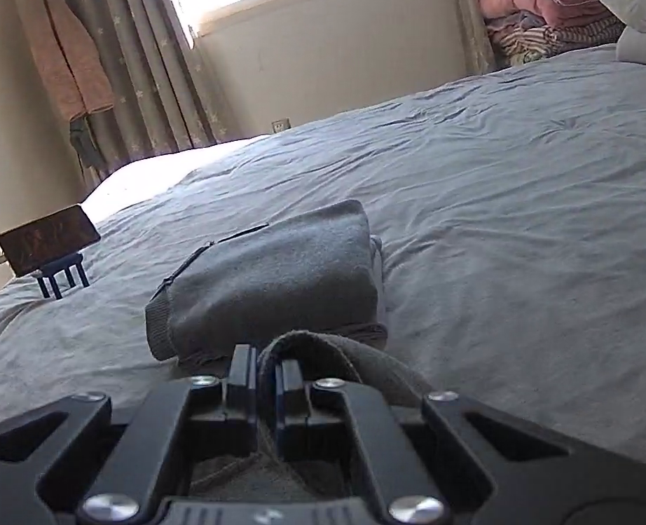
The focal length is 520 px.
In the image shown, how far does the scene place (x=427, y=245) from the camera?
0.53 meters

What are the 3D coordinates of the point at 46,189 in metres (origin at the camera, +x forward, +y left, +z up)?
(2.134, 1.260, 0.326)

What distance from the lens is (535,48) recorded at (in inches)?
73.34

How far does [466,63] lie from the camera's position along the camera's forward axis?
2.34 meters

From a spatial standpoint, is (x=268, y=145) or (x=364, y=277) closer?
(x=364, y=277)

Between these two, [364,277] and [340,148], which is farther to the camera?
[340,148]

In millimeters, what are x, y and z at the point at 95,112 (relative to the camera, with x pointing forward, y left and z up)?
(2209, 1058, 702)

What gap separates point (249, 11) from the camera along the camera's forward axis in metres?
2.25

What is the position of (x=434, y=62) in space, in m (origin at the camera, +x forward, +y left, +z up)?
(2.359, -0.559, 0.953)

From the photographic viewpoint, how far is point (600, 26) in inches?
66.88

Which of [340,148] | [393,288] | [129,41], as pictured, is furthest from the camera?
[129,41]

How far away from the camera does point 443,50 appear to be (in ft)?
7.66

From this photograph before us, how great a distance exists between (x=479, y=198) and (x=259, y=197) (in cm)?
41.3

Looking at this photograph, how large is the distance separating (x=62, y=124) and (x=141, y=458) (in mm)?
2701

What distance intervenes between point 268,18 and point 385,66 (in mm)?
603

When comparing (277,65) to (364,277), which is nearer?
(364,277)

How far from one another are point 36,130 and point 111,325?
2016mm

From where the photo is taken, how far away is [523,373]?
0.32 metres

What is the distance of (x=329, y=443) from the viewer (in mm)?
93

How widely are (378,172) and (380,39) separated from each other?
1768 millimetres

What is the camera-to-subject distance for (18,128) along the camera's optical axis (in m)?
1.97

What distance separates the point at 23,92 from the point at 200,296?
2232mm

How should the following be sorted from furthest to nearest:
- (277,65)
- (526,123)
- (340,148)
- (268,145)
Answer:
(277,65) > (268,145) > (340,148) > (526,123)
